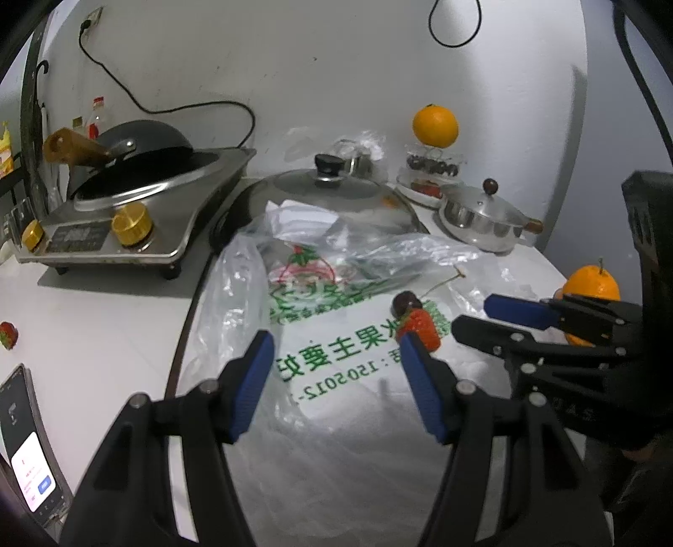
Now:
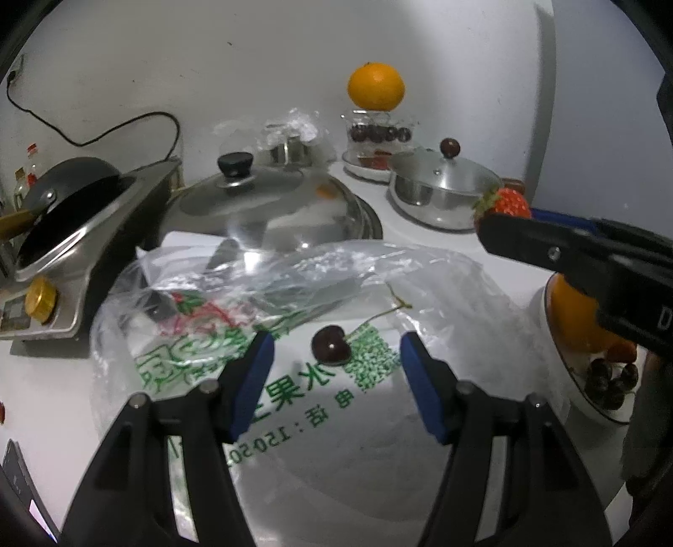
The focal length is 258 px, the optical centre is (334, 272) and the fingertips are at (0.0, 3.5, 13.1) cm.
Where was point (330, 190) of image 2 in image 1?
[395, 202]
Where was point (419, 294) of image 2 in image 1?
[472, 278]
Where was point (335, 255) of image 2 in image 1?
[421, 240]
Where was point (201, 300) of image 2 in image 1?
[317, 255]
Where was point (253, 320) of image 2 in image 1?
[350, 280]
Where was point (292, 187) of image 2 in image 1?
[369, 192]
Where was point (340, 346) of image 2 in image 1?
[417, 306]
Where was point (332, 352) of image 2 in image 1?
[411, 309]
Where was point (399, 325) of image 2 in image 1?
[454, 302]
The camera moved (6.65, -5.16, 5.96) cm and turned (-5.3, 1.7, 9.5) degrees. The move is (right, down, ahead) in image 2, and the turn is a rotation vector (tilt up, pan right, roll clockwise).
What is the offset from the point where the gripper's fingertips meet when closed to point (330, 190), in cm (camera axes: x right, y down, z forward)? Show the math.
Same point in image 1: (395, 202)
Lens distortion: too large to triangulate
Estimated depth ≈ 29.1 cm
Right of the camera ≈ -0.5 cm
Down from the camera ≈ -9.5 cm
Offset = (right, down, depth) - fingertips = (-0.5, -9.5, 29.1) - (0.0, 3.5, 13.1) = (-0.5, -13.0, 16.0) cm
Between the fingers? no
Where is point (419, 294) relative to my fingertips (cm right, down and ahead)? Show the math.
Same point in image 1: (472, 278)
Lens distortion: large, but it has little effect on this depth
Without the rotation = (472, 278) rotated by (5.3, -1.7, -9.5) degrees = (460, 232)
Disparity in y = 232 - 294 = -62 px
Pixels from centre = 232 - 272 = -40 px
Depth = (focal length * move down - pixels from centre * move ahead) / disparity = (258 * (-5.16) - (-40) * 5.96) / (-62) = (-1331.28 - (-238.4)) / (-62) = -1092.88 / (-62) = 17.6 cm
Right of the camera ≈ 6.1 cm
Down from the camera ≈ 1.6 cm
Offset = (right, down, depth) - fingertips = (6.1, 1.6, 17.6) - (0.0, 3.5, 13.1) = (6.1, -1.9, 4.5) cm
Between the fingers? no
